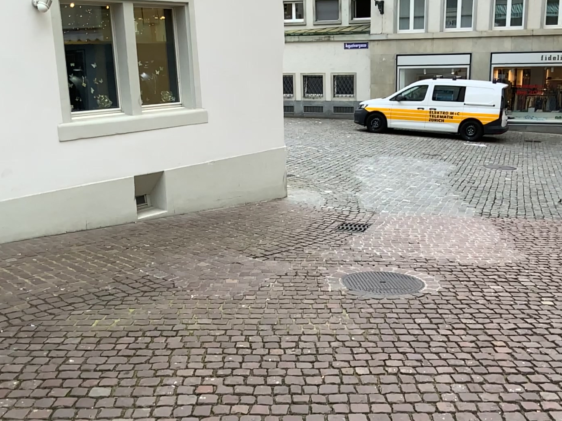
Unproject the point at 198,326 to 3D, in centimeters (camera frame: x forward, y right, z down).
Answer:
(440, -55, 79)

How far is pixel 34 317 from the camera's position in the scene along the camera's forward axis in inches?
180

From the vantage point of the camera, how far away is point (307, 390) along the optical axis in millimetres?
3422

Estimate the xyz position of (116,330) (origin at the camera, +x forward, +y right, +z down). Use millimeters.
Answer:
(4339, -1085, 793)

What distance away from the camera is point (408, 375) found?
142 inches

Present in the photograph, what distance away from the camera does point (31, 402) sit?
130 inches

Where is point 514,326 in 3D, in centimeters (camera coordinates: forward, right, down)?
(436, 161, 80)

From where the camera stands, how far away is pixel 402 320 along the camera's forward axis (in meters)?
4.51

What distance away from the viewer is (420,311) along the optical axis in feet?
15.4

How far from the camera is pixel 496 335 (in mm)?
4203

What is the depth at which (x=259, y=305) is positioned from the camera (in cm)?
486

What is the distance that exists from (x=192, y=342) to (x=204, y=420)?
3.44 ft

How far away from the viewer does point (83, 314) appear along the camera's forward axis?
4646 millimetres
